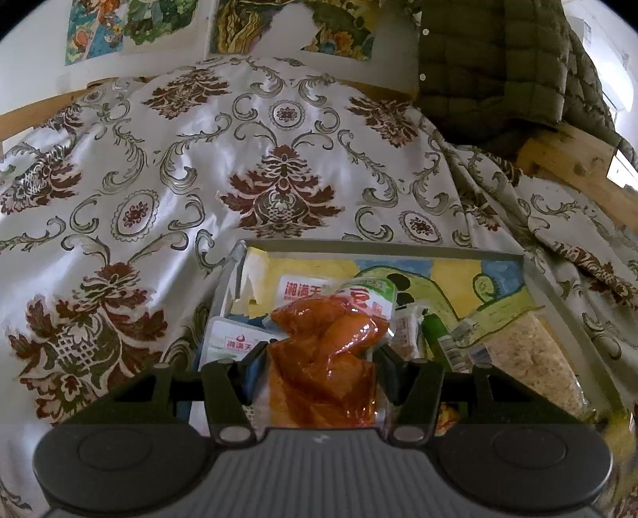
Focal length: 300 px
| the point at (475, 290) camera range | 30.0 cm. |
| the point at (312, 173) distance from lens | 42.7 cm. |
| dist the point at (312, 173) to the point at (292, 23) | 69.1 cm. |
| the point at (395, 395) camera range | 10.2 cm. |
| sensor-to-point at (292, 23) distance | 67.2 cm. |
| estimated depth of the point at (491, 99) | 51.6 cm. |
